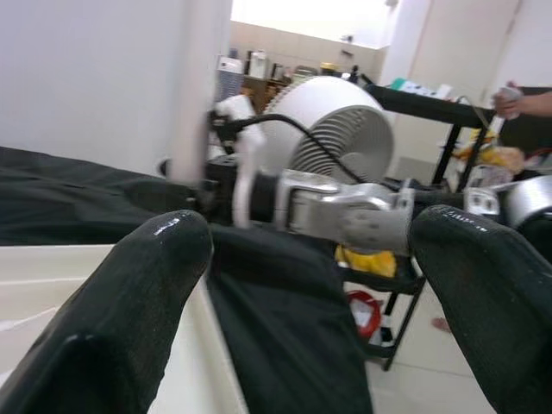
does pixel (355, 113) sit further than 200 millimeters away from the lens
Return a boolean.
True
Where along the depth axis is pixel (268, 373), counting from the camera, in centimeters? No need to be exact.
From where the picture was taken, pixel (268, 373) is about 27 centimeters away.
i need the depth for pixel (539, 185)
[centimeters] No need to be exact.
The camera is separated from pixel (539, 185) by 27 centimeters.
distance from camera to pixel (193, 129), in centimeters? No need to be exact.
Pixel (193, 129) sits 31 centimeters from the camera.
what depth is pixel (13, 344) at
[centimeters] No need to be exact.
In this image, the depth of pixel (13, 344) is roughly 23 centimeters.
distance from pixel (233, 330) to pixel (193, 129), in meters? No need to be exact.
A straight line from pixel (233, 330) to pixel (193, 129) would be 0.18 meters long.
